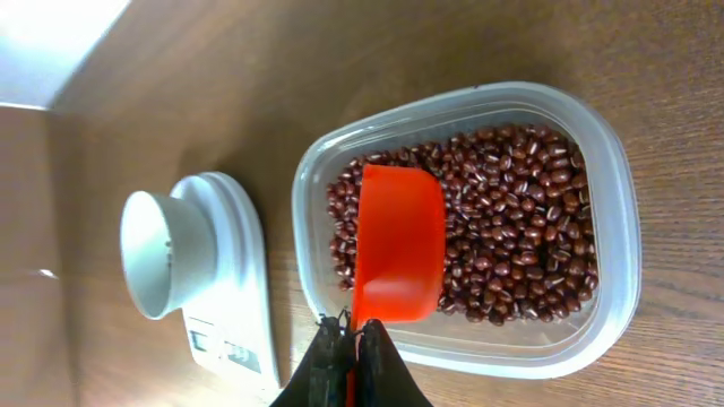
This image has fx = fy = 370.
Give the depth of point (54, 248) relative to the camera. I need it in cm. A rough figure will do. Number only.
92

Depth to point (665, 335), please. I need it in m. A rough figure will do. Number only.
0.17

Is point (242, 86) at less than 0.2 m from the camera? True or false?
False.

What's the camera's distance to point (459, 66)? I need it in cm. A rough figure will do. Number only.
23

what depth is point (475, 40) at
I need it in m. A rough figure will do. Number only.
0.22

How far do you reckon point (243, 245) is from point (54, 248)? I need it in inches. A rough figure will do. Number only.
35

